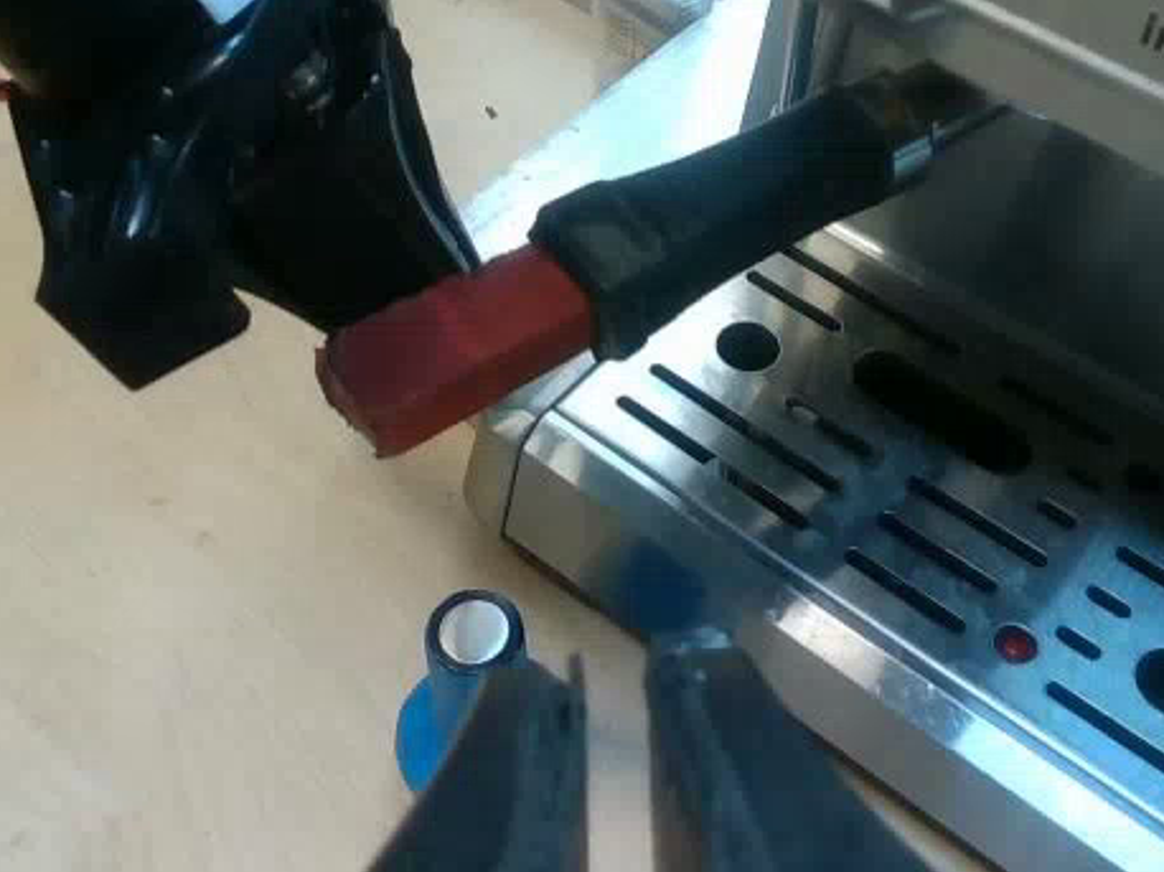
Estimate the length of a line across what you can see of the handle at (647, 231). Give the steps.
Real size ≈ 2.7 cm
Edge pixels: (616, 179), (691, 303)
Size in the image = sqrt((691 - 616)^2 + (303 - 179)^2) = 145 px
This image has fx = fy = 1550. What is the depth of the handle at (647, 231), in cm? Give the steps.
Depth = focal length * real size / size in the image = 1550 * 2.7 / 145 = 28.9 cm
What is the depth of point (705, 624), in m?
0.426
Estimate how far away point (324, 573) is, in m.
0.473
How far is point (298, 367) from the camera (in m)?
0.522
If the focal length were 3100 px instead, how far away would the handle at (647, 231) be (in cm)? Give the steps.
Depth = focal length * real size / size in the image = 3100 * 2.7 / 145 = 57.7 cm
